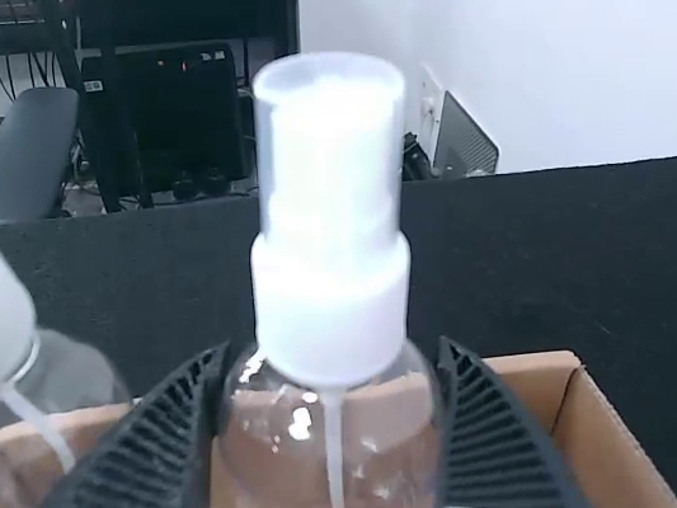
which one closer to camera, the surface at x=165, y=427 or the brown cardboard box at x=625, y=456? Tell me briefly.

The surface at x=165, y=427 is closest.

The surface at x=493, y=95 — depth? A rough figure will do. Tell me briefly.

Roughly 42in.

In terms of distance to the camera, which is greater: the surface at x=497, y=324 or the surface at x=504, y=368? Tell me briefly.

The farther one is the surface at x=497, y=324.

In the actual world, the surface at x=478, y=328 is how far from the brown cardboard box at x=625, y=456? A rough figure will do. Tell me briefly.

It's about 3in.

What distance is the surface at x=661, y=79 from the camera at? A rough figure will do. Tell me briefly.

Estimated at 25in.

